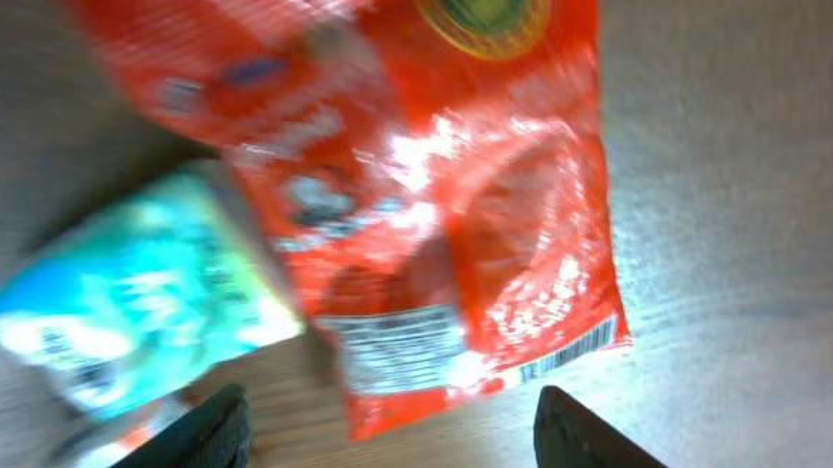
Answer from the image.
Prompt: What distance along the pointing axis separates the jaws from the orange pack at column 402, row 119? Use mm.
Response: 33 mm

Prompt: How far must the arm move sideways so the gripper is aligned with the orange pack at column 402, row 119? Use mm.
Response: right by 3 mm

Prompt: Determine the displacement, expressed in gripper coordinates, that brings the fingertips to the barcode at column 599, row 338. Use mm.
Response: right by 68 mm / down by 21 mm / forward by 53 mm

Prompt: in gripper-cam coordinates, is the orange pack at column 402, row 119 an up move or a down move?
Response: up

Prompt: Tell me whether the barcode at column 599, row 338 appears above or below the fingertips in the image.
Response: above

